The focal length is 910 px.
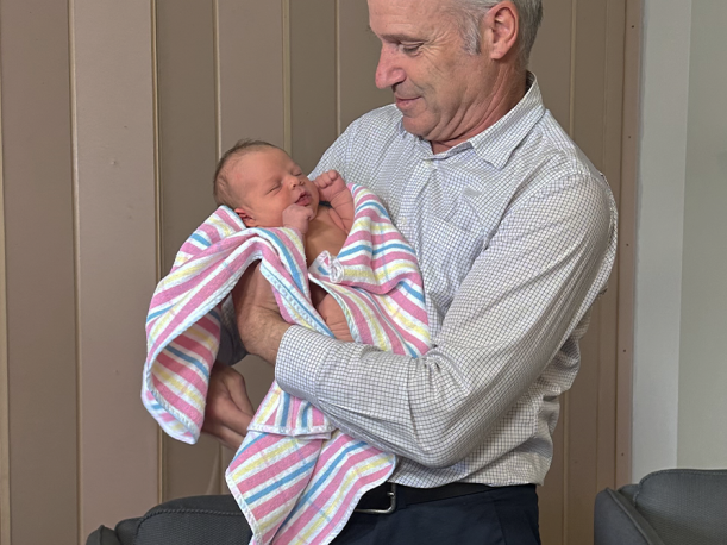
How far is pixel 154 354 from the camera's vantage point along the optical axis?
4.25 feet

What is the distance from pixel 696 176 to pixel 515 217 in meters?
2.22

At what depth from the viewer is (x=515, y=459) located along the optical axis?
133 cm

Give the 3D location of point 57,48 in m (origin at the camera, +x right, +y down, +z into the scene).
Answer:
(-0.62, -0.46, 1.90)

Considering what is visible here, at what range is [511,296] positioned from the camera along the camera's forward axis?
119 cm

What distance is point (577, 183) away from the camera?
49.3 inches

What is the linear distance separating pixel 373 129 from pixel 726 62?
212 cm

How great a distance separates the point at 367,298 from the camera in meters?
1.32

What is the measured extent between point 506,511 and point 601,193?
49cm

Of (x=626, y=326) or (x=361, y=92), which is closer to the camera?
(x=361, y=92)

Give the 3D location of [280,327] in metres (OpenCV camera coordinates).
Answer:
(-0.12, 0.08, 1.30)

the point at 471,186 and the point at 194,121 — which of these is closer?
the point at 471,186

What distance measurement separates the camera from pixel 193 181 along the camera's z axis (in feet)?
6.92

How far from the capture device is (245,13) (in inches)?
85.0

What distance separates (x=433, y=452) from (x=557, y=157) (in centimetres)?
46

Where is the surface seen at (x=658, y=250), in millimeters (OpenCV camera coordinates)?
(1053, -79, 3171)

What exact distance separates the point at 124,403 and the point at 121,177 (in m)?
0.49

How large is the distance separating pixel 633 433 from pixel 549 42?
1.43 m

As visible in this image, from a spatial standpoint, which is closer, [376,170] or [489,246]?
[489,246]

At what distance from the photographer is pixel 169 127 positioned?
2.06 meters

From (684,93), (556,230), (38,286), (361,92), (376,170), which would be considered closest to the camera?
(556,230)

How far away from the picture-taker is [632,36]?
10.2 ft

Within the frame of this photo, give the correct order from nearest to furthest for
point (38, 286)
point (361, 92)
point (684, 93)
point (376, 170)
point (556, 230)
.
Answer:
point (556, 230) < point (376, 170) < point (38, 286) < point (361, 92) < point (684, 93)
